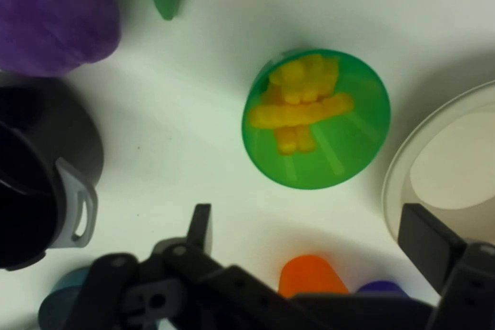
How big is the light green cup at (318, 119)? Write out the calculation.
True size ≈ 7.9 cm
Opposite edges: (245, 107), (387, 131)
Size in the image = sqrt((387 - 245)^2 + (131 - 107)^2) = 144 px
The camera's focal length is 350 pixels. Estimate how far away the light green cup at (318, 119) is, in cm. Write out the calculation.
Distance = focal length * true size / size in the image = 350 * 7.9 / 144 = 19.2 cm
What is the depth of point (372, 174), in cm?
28.7
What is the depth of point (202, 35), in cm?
23.6
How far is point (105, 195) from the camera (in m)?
0.299
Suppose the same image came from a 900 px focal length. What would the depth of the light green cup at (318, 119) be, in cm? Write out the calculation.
Distance = focal length * true size / size in the image = 900 * 7.9 / 144 = 49.4 cm
